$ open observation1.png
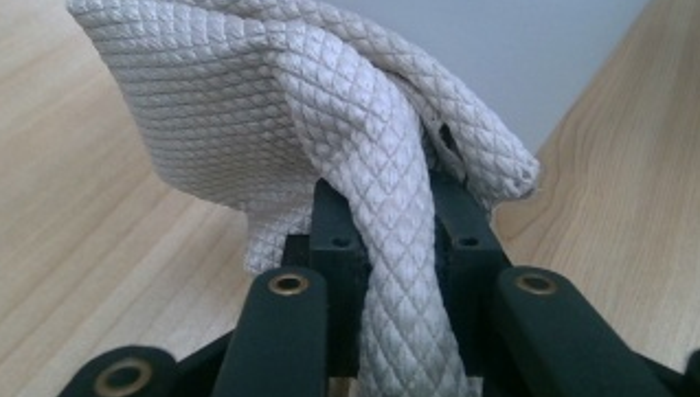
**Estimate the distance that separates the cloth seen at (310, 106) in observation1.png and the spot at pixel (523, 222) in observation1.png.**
about 13.1cm

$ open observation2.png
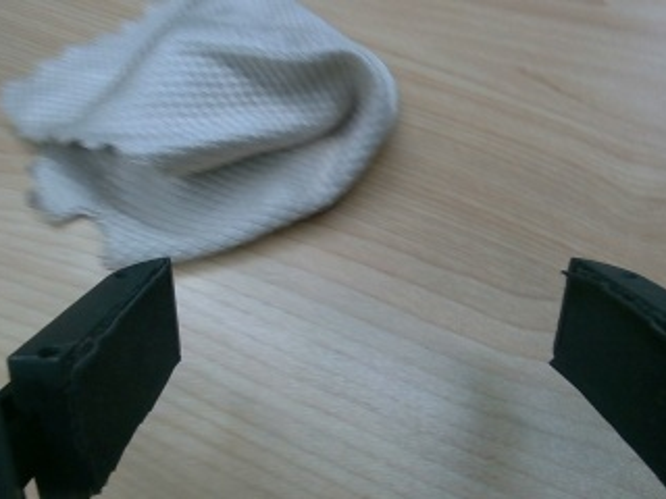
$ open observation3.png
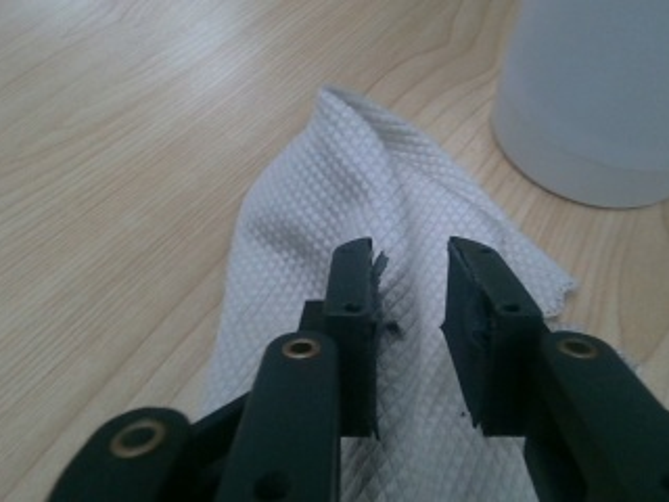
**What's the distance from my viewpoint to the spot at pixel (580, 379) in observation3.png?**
about 6.0cm

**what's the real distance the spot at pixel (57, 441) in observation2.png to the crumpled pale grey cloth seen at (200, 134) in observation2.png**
about 11.0cm

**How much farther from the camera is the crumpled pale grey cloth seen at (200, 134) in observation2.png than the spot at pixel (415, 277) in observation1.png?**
7.1cm

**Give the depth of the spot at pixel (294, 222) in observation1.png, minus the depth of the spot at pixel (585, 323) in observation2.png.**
3.8cm

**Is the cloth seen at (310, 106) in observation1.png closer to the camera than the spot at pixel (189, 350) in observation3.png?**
yes

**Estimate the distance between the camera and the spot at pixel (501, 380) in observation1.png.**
about 7.3cm

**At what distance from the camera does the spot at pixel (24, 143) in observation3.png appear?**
about 19.7cm

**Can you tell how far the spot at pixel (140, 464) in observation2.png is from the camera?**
about 11.7cm

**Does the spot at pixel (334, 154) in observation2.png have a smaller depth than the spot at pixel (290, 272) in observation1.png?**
no

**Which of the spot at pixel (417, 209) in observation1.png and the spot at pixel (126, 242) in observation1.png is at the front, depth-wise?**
the spot at pixel (417, 209) in observation1.png

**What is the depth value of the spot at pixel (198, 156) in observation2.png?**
about 14.9cm

